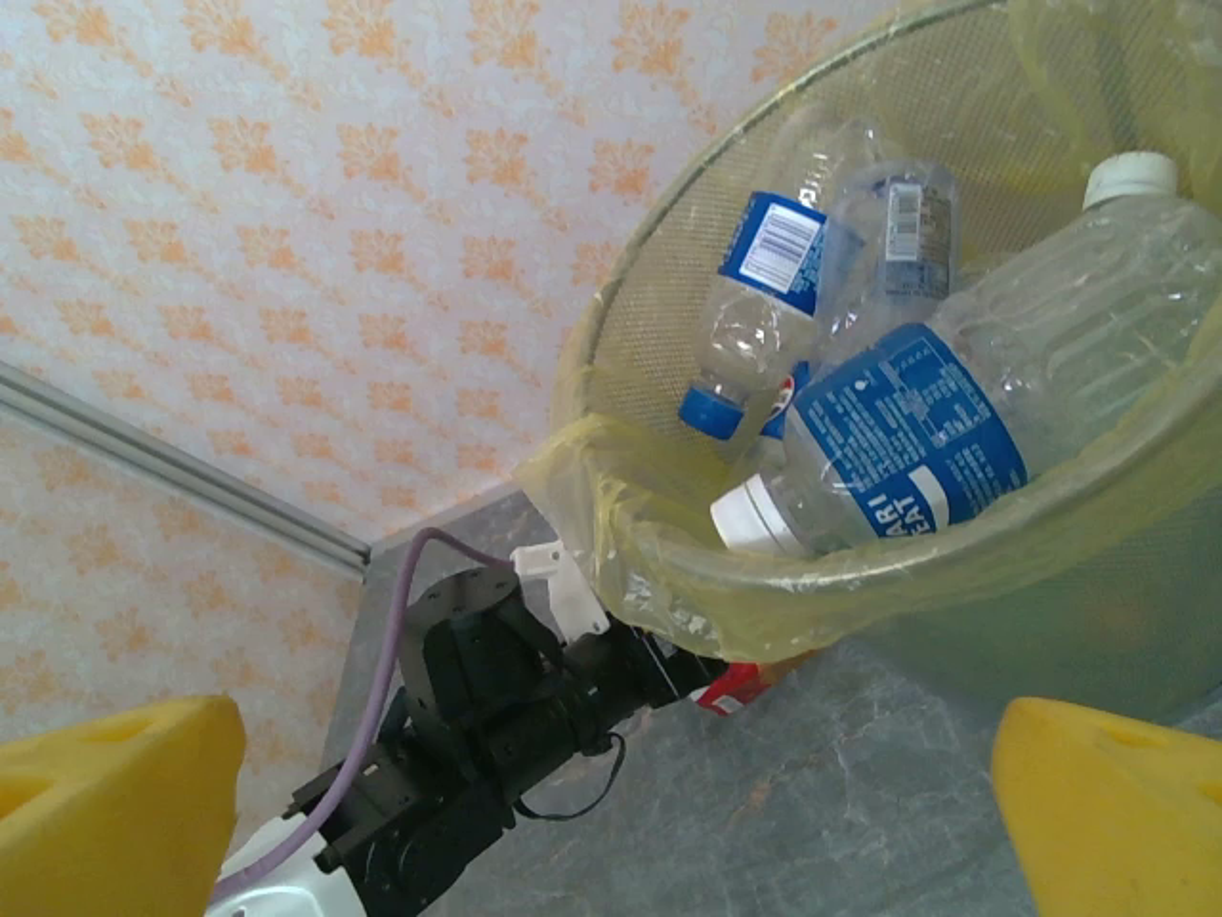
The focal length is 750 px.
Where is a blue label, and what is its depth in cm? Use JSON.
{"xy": [902, 421], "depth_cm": 21.5}
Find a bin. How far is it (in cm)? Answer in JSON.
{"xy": [1079, 593], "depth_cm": 24.3}
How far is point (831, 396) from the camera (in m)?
0.228
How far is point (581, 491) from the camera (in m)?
0.293
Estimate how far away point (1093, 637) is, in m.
0.275
